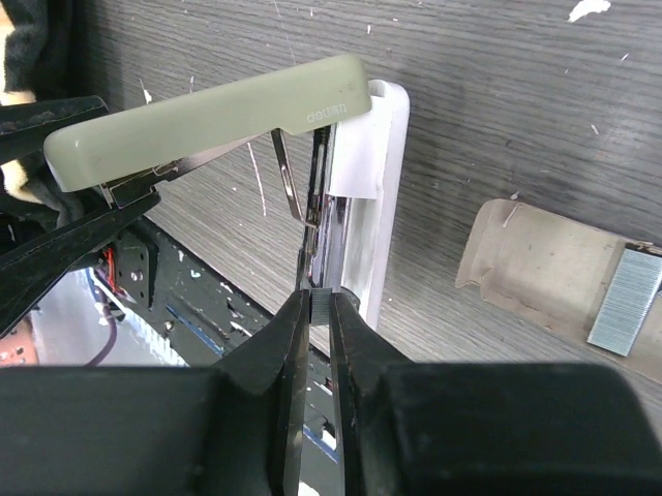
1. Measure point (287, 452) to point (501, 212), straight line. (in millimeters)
around 121 millimeters
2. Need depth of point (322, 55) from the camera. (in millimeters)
around 194 millimeters
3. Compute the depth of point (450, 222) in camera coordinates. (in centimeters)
around 17.3 centimeters
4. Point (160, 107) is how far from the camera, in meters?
around 0.115 meters
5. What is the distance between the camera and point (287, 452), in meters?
around 0.072 meters
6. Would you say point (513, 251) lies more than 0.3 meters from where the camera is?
no
